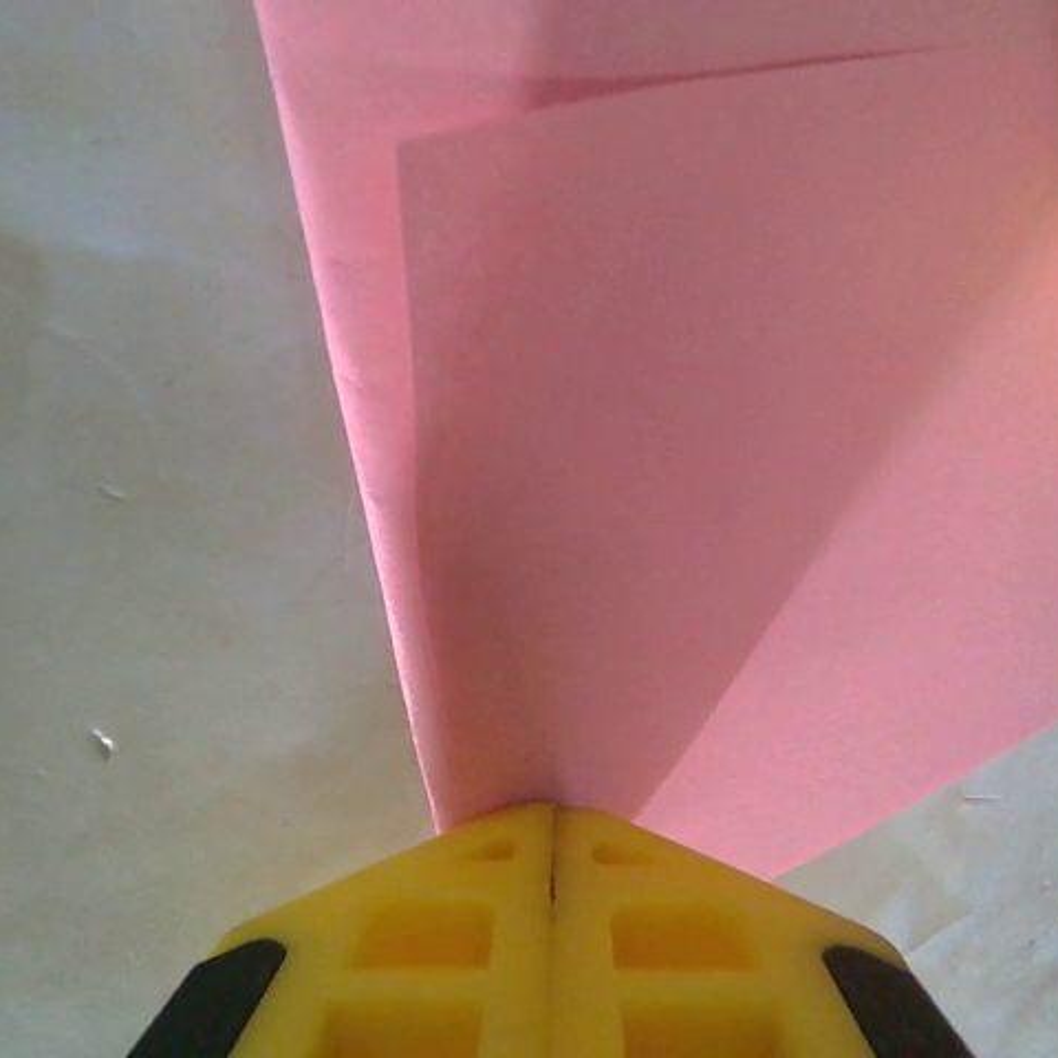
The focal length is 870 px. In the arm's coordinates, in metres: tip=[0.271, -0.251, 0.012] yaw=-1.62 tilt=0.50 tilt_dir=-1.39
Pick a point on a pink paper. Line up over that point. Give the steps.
Pink paper: at (724, 395)
Going straight down, the gripper lands at: (548, 847)
Error right in the picture ≈ 0.018 m
Error up in the picture ≈ 0.048 m
Picture right, in the arm's axes = (cos(yaw), sin(yaw)) = (cos(-1.62), sin(-1.62)) = (-0.049, -0.999)
Picture up, in the arm's axes = (-sin(yaw), cos(yaw)) = (0.999, -0.049)
Move = error right * picture right + error up * picture up = 0.018 * (-0.049, -0.999) + 0.048 * (0.999, -0.049) = (0.047, -0.020) m
Goal = tip + move = (0.271, -0.251) + (0.047, -0.020) = (0.318, -0.271) m
Distance to move = sqrt(0.047^2 + (-0.020)^2) = 0.051 m
Lined up before the move (within 0.02 m)? 0.051 >= 0.02, so no
